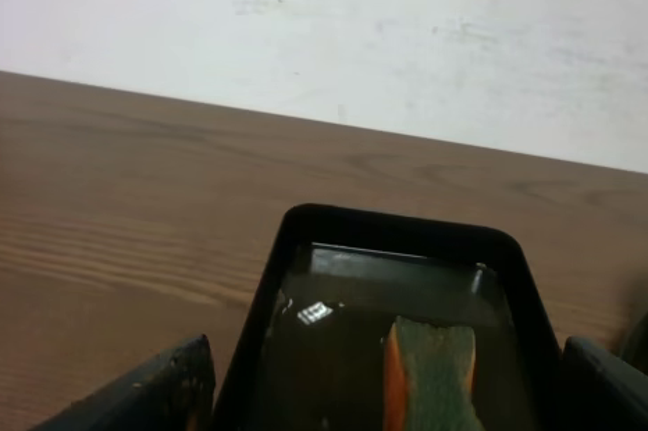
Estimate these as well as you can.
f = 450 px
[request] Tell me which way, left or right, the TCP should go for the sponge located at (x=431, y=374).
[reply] right
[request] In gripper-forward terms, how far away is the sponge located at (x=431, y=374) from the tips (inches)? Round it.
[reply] 4 inches
